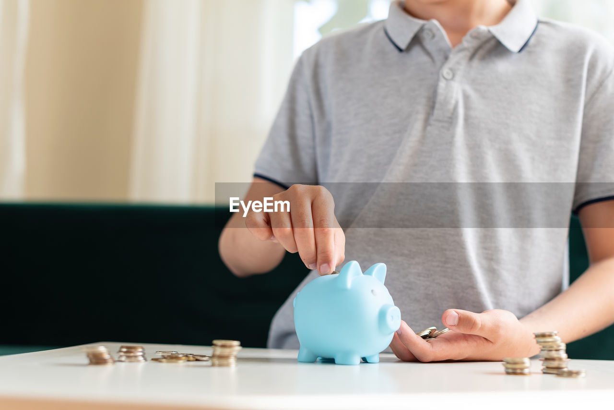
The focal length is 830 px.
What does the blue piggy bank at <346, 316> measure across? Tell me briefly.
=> Best guess: 8.7 cm.
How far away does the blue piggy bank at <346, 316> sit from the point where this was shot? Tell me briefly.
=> It's 71.6 cm away.
